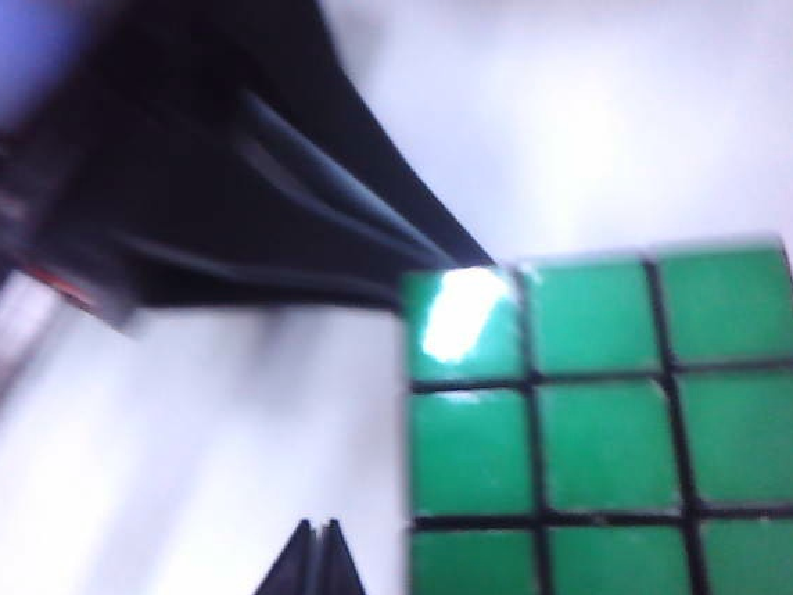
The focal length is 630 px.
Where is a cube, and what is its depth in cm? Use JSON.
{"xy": [472, 469], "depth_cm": 9.2}
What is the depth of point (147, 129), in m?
0.099
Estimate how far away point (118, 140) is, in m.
0.096
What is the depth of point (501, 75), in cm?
18.0
